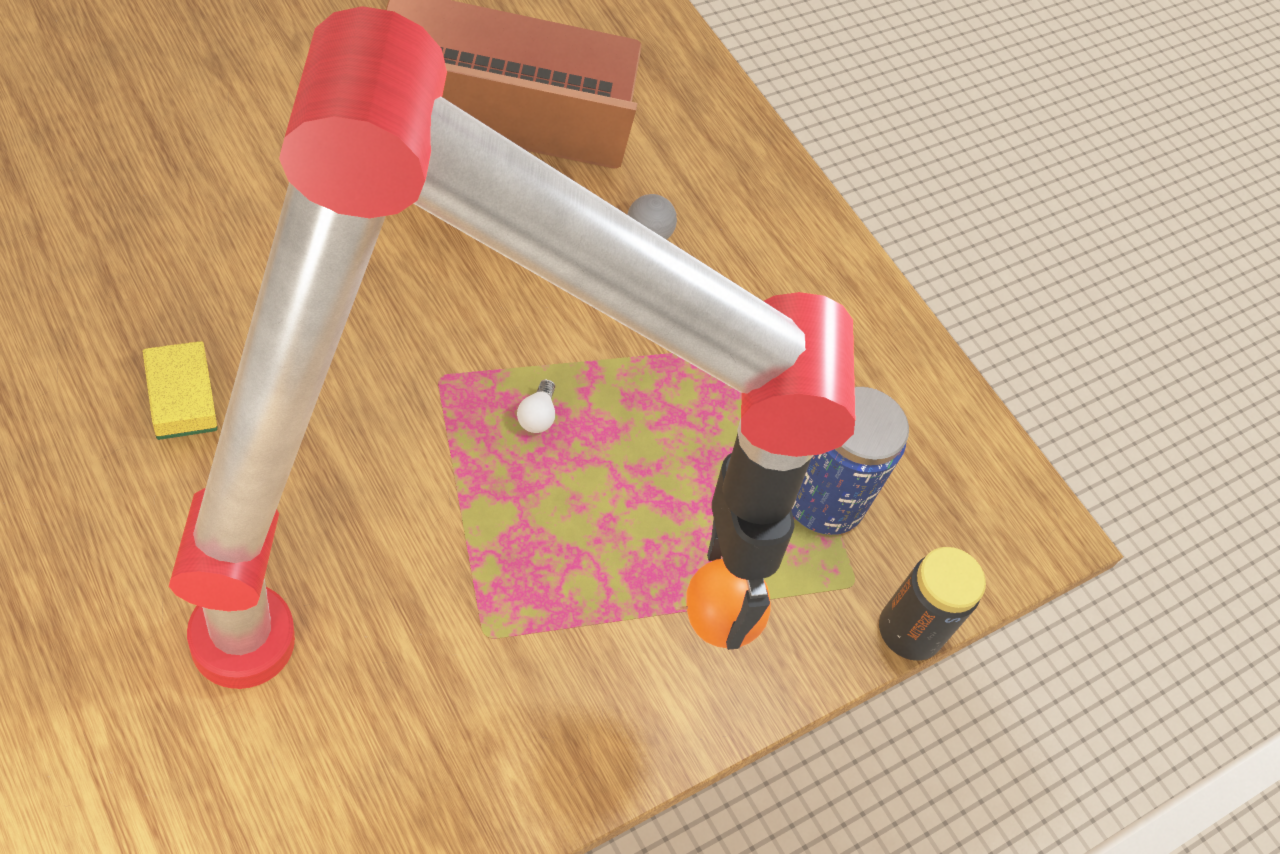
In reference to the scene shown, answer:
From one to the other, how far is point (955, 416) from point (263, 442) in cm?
85.7

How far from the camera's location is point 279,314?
0.790 m

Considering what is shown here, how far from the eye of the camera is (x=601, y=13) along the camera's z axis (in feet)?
5.814

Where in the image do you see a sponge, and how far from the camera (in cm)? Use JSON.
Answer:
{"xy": [179, 390], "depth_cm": 134.4}

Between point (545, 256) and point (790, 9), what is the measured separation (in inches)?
101.67

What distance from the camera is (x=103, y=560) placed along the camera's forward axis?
1.274 m

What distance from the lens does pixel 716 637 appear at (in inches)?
43.31

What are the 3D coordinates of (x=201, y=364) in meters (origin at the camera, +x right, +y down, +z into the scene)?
(-0.432, -0.062, 1.364)

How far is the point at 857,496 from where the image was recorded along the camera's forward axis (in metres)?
1.342

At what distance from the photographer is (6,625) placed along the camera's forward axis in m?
1.227

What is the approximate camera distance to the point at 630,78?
1701 mm

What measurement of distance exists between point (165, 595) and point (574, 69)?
812 millimetres

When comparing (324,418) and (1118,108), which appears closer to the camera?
(324,418)

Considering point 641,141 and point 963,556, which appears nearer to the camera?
point 963,556

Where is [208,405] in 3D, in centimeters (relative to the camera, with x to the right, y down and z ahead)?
(-41.8, -2.1, 134.1)

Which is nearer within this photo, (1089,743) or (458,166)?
(458,166)

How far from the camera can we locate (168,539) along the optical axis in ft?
4.249

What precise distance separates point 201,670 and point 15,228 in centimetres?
55.2

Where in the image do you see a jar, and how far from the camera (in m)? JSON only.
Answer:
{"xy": [932, 603], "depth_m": 1.261}
